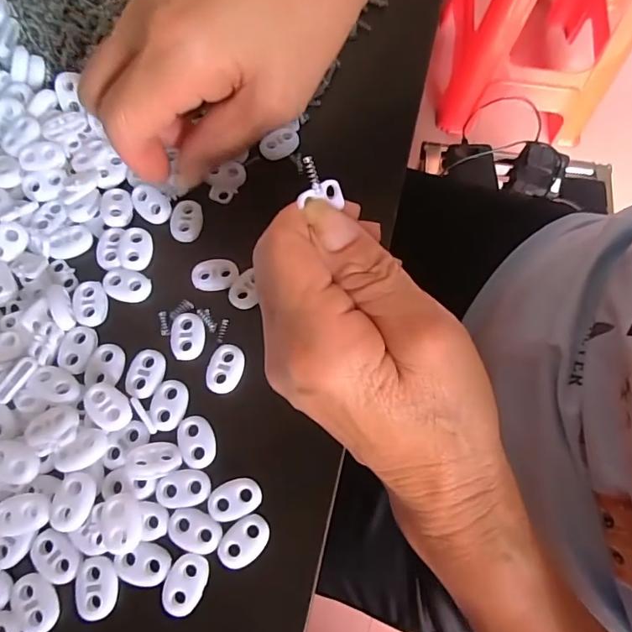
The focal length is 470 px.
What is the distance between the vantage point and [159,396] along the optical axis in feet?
0.701

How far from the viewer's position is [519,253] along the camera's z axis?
39.0 cm

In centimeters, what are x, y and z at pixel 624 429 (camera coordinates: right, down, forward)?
(14.2, 5.2, 21.7)

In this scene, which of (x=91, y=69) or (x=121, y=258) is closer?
(x=91, y=69)

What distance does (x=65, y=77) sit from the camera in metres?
0.254

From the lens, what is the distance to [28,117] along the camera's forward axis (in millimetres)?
251

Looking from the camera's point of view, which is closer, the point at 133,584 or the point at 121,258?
the point at 133,584

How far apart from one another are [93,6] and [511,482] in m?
0.336

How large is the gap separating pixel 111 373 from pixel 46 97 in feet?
0.511

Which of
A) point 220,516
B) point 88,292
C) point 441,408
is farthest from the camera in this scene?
point 88,292

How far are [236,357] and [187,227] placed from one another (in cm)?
7.3

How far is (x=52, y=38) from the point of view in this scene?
0.270 meters

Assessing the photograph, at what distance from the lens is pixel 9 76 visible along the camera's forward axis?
259 mm

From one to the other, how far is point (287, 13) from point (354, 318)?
11.5cm

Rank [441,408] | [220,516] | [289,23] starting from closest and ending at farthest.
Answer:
[441,408] → [289,23] → [220,516]

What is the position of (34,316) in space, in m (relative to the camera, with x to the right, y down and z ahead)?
(-0.129, 0.001, 0.219)

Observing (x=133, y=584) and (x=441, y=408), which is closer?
(x=441, y=408)

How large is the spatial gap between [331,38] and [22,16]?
0.200 m

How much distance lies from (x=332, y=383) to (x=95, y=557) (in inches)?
5.12

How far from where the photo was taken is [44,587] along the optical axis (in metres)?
0.188

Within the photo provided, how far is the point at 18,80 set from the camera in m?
0.258

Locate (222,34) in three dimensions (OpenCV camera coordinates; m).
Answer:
(-0.033, -0.099, 0.169)

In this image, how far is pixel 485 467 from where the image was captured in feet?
0.522
